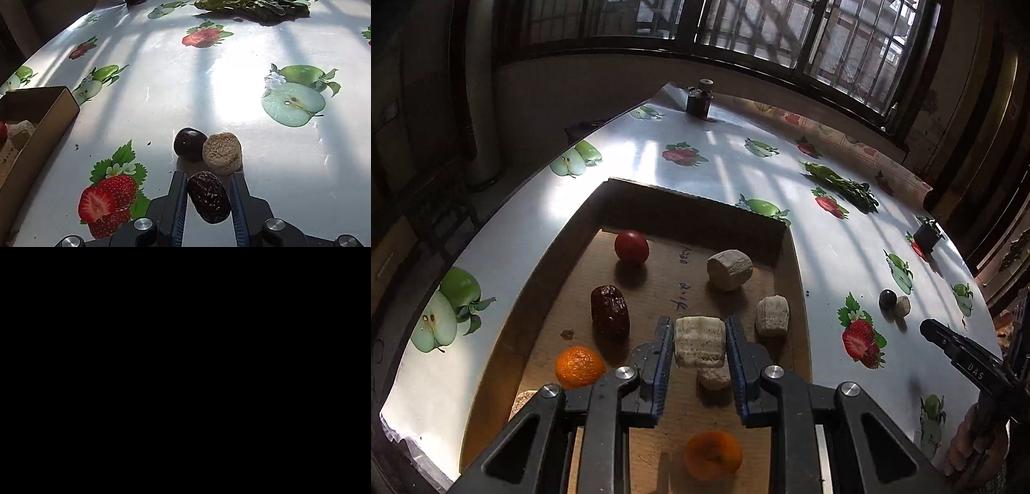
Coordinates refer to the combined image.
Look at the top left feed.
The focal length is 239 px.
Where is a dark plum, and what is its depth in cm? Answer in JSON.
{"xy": [189, 144], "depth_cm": 17.8}
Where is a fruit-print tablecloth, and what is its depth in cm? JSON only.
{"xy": [209, 66], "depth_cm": 27.7}
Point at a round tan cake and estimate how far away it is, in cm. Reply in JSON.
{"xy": [222, 153], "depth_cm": 16.4}
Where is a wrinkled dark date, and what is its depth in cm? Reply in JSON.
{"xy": [209, 202], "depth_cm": 11.0}
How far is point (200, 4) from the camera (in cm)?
39.2
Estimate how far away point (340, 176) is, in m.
0.149
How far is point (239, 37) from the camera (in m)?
0.311
